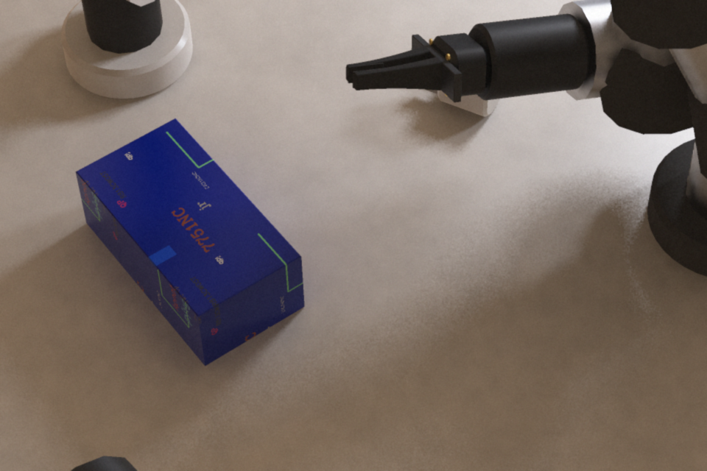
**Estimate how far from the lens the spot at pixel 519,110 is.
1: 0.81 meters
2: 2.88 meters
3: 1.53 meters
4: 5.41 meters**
3

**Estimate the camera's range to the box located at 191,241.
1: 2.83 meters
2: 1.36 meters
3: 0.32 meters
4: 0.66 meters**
2

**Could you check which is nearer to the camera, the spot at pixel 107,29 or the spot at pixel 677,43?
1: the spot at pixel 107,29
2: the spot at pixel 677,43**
2

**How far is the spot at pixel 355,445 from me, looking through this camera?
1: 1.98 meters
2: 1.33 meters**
2

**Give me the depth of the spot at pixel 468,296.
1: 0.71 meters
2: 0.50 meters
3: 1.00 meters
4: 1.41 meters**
4

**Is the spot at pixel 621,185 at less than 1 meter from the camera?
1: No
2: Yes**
1

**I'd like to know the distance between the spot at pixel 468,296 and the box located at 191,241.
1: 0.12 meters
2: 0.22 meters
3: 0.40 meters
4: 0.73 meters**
2

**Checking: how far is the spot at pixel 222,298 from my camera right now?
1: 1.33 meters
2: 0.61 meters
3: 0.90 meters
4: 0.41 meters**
1

